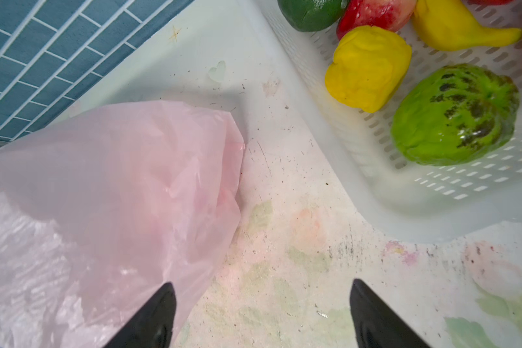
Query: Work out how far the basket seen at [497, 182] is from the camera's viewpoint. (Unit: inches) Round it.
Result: 5
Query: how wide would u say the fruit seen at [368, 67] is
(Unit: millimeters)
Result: 62
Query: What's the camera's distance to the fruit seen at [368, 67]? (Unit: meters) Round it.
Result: 0.18
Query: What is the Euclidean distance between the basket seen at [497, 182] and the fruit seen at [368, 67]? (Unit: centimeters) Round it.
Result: 11
